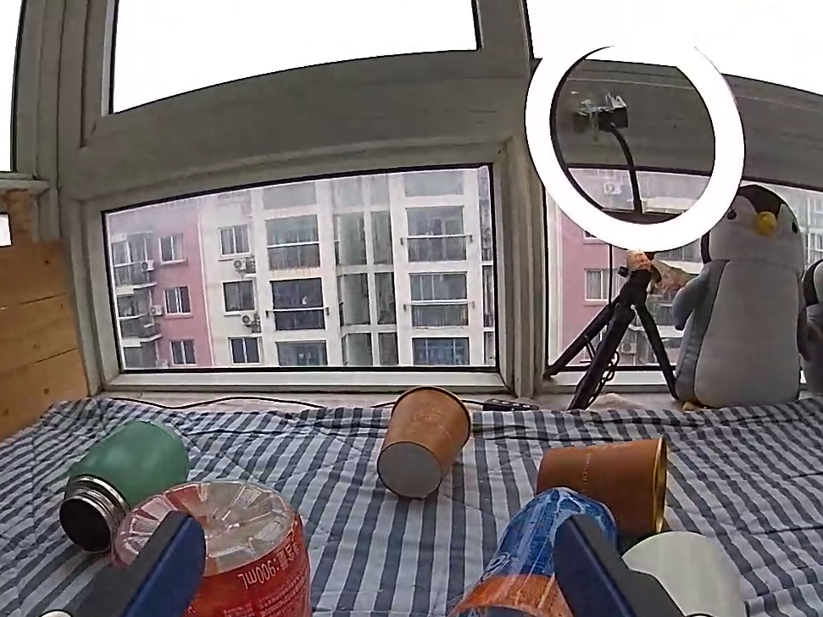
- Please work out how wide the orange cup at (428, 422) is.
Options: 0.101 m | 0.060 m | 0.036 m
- 0.060 m
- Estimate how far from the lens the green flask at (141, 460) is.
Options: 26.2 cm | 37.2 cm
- 37.2 cm
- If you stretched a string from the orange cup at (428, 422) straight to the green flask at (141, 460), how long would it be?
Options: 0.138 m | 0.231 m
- 0.231 m
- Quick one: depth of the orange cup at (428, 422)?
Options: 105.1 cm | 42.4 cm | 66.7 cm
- 42.4 cm
